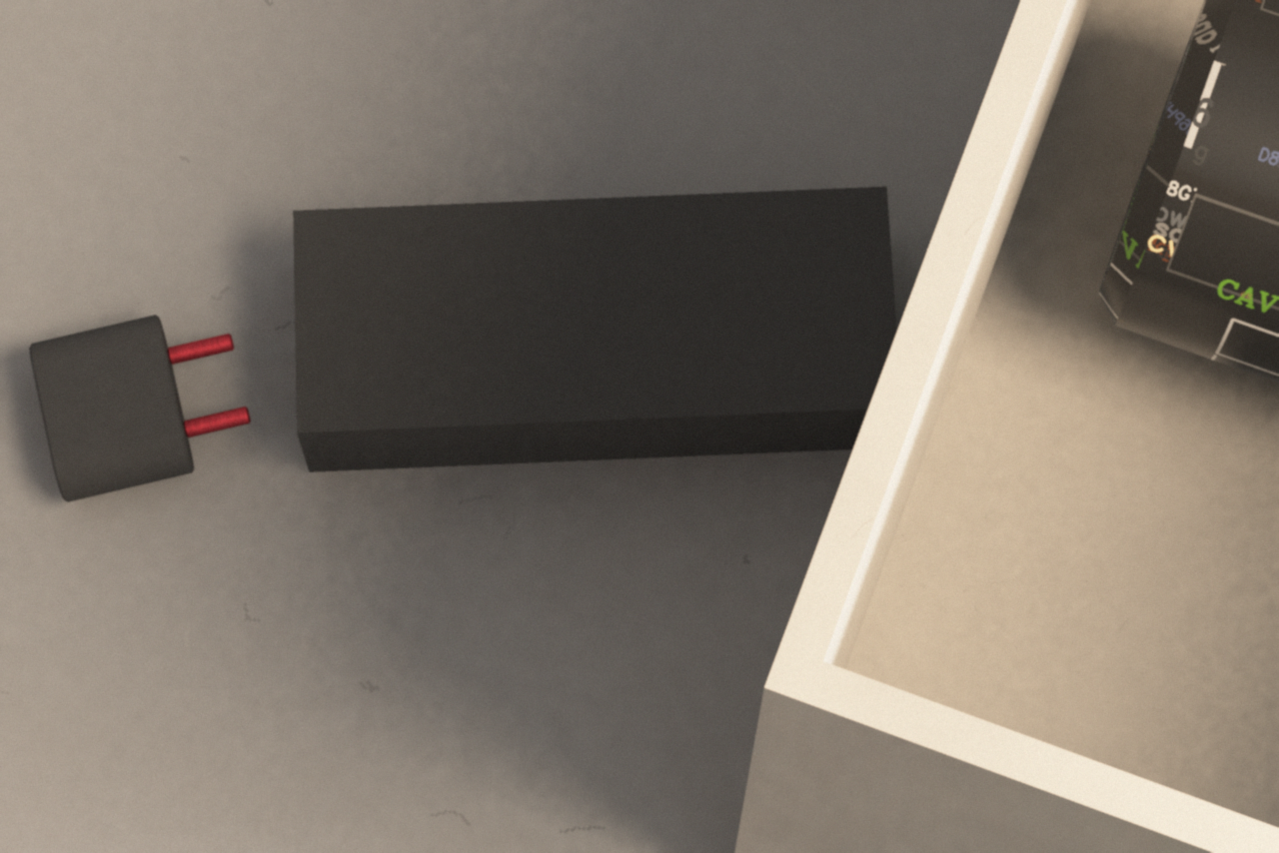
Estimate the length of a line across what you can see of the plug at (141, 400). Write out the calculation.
Actual span ≈ 3.9 cm
Edge pixels: (123, 321), (160, 479)
Span in the image = √((160 - 123)² + (479 - 321)²) = 162 px
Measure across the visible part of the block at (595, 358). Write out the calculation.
Actual span ≈ 6.3 cm
Edge pixels: (589, 199), (600, 459)
Span in the image = √((600 - 589)² + (459 - 199)²) = 260 px
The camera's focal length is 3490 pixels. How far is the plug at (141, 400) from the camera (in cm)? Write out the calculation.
Distance from the camera = focal length · actual span / span in the image = 3490 · 3.9 / 162 = 84.0 cm
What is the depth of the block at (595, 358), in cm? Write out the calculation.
Distance from the camera = focal length · actual span / span in the image = 3490 · 6.3 / 260 = 84.6 cm
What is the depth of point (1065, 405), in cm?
84.5
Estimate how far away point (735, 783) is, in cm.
82.1
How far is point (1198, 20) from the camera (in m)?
0.799
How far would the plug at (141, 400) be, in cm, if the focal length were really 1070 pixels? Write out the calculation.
Distance from the camera = focal length · actual span / span in the image = 1070 · 3.9 / 162 = 25.8 cm
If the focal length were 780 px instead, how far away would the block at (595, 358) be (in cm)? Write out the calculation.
Distance from the camera = focal length · actual span / span in the image = 780 · 6.3 / 260 = 18.9 cm
